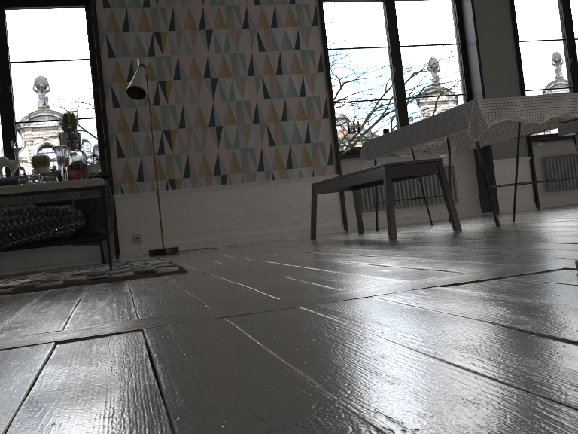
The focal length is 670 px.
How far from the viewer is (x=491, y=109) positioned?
4.04 m

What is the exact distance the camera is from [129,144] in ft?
21.1

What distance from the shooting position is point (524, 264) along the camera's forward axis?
169 cm

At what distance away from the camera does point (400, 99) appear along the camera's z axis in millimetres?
7381

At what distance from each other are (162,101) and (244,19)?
1.20m

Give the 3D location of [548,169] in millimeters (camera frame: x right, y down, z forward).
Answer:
(3041, -562, 7808)

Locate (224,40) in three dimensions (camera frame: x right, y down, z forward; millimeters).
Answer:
(-653, -1793, 6694)

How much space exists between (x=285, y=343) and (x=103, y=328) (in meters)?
0.52

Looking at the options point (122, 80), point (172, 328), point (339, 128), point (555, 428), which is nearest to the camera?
point (555, 428)

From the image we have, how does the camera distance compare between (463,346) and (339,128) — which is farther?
(339,128)

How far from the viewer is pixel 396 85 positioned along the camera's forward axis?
7.37 m

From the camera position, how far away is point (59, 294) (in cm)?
242

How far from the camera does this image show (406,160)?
7.47 meters

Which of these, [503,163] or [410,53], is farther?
[410,53]

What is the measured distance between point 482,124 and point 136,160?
3612 millimetres

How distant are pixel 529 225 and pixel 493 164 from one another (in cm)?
375

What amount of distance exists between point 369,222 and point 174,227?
7.09ft

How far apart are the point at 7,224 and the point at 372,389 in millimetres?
4342

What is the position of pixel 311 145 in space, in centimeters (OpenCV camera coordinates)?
(24, -75, 689)

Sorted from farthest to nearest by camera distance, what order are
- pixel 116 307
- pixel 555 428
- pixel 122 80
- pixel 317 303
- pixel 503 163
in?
pixel 503 163
pixel 122 80
pixel 116 307
pixel 317 303
pixel 555 428

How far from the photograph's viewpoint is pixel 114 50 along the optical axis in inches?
253

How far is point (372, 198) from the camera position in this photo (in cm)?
731

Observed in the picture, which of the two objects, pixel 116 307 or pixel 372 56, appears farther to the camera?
pixel 372 56
